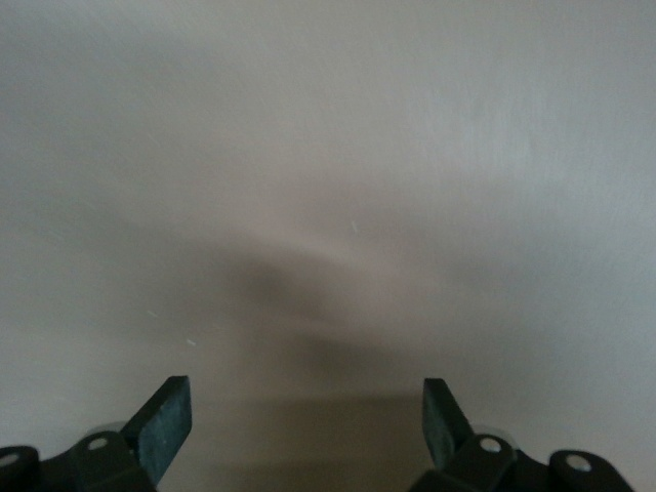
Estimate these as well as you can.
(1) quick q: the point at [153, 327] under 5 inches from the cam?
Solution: No
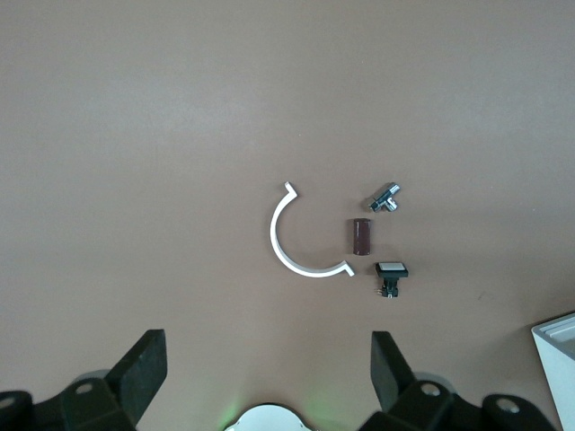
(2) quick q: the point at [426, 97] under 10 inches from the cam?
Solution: No
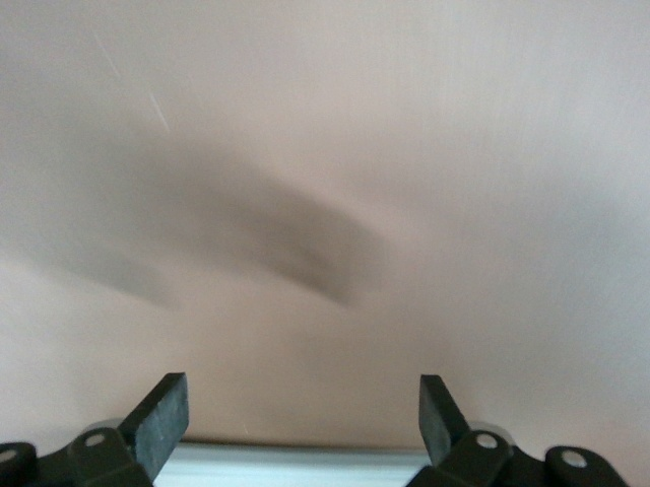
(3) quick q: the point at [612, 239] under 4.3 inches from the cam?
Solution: No
